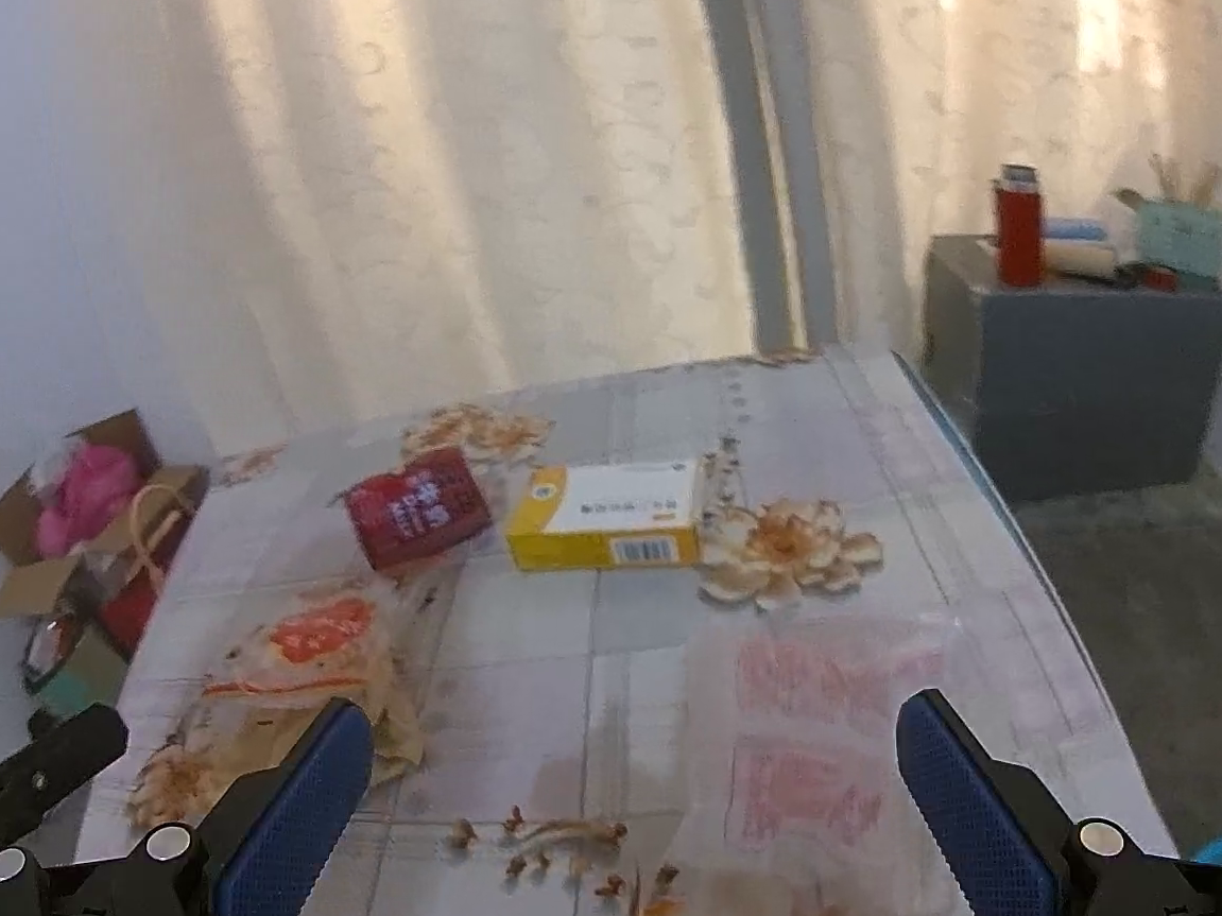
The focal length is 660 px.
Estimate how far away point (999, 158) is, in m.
0.920
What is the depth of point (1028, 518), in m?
0.976
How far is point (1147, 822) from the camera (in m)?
0.188
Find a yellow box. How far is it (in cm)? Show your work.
Position in the image: (609, 518)
Endpoints: (506, 519), (701, 512)
Apparent size = sqrt((701 - 506)^2 + (519 - 512)^2) = 195 px
True size: about 11.6 cm
Distance = focal length * true size / apparent size = 660 * 11.6 / 195 = 39.3 cm
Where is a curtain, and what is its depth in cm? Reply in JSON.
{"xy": [450, 147], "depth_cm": 94.6}
